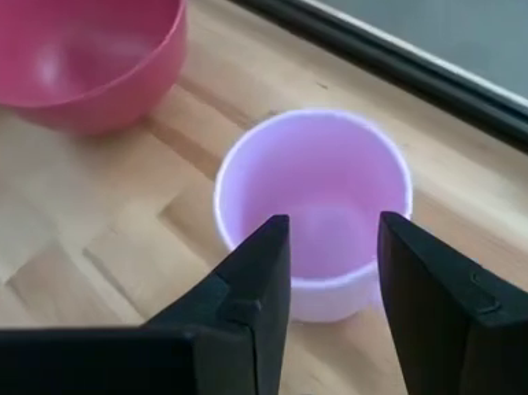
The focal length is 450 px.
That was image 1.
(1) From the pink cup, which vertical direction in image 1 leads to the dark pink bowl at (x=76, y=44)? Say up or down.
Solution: up
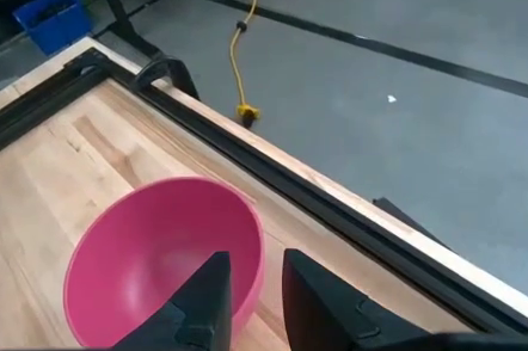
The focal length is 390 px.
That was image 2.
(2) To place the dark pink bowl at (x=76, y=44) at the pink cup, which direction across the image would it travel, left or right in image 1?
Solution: right
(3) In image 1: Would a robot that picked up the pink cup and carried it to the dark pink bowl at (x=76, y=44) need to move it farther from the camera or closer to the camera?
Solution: farther
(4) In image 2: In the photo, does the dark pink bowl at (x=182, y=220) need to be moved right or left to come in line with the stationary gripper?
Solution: right
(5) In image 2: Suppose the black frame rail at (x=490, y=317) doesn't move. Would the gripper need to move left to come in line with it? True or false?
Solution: false
